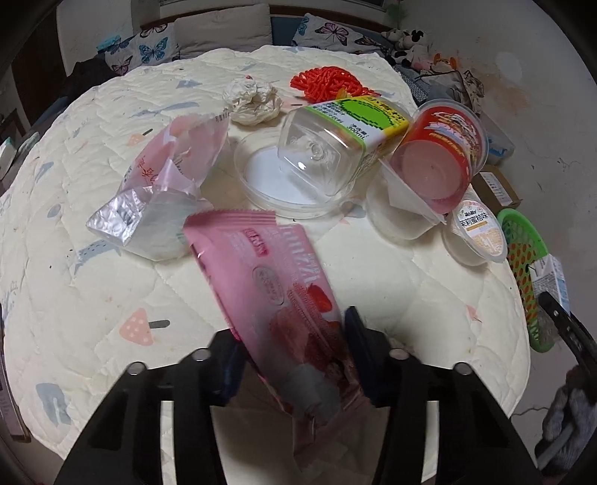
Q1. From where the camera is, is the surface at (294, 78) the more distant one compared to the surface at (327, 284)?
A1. Yes

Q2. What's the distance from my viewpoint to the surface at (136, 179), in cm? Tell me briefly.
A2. 10.8 cm, roughly.

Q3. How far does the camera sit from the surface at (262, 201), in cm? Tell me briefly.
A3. Approximately 15.8 cm.

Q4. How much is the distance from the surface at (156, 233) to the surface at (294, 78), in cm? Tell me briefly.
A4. That's roughly 24.0 cm.

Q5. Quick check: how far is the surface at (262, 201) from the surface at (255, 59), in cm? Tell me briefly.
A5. Straight line: 39.2 cm.

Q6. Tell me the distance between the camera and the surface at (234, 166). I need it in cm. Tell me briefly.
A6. I'd estimate 17.4 cm.

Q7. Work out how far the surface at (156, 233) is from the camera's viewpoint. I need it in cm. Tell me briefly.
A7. I'd estimate 10.9 cm.

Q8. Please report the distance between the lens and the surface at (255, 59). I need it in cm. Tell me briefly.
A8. Depth: 32.8 cm.

